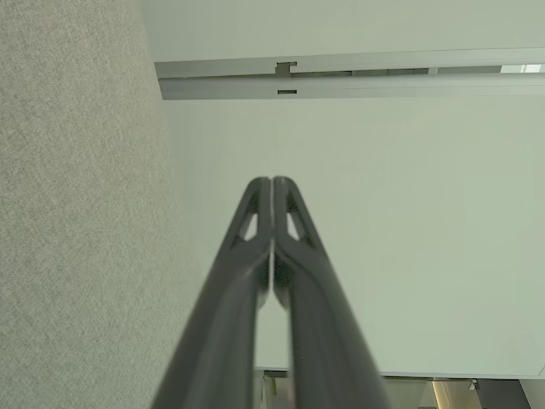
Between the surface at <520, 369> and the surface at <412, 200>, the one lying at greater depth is the surface at <520, 369>.
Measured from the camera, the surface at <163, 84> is 701 millimeters away.
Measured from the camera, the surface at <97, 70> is 258 millimeters away.
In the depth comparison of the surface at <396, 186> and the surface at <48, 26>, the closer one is the surface at <48, 26>.
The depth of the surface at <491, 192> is 791 millimeters.
